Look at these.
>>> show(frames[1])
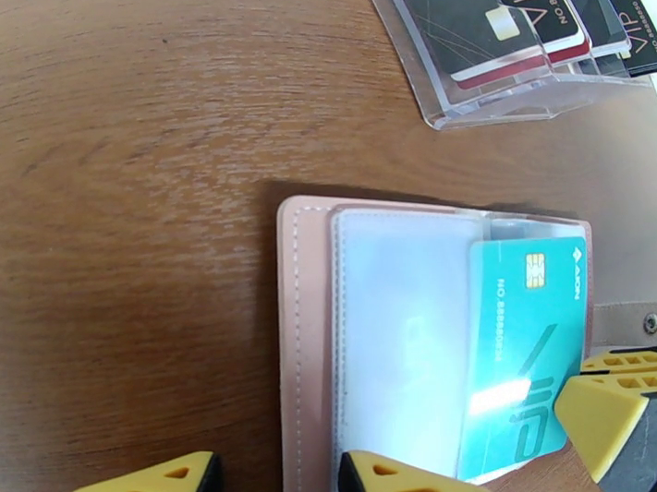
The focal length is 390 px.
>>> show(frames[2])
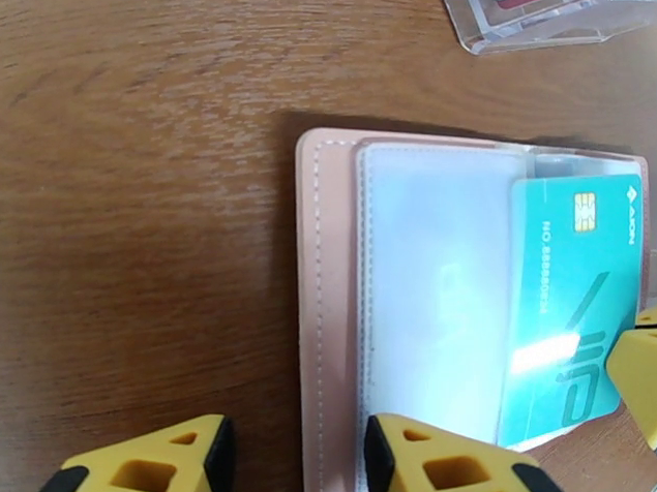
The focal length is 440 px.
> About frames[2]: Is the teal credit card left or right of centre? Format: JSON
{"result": "right"}
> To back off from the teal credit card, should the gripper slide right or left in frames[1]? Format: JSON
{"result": "left"}
